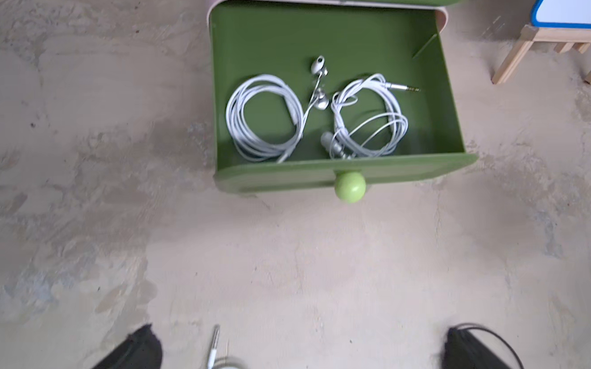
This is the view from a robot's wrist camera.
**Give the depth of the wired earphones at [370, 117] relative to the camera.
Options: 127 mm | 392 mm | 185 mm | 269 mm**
269 mm

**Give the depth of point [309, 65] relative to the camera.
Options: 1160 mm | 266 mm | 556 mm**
266 mm

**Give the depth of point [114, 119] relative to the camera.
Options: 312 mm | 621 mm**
312 mm

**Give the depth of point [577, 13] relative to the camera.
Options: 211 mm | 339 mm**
339 mm

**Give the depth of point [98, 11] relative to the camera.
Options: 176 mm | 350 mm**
350 mm

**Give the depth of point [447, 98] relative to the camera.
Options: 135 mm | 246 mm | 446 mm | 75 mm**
246 mm

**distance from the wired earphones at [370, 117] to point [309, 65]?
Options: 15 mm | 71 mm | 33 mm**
71 mm

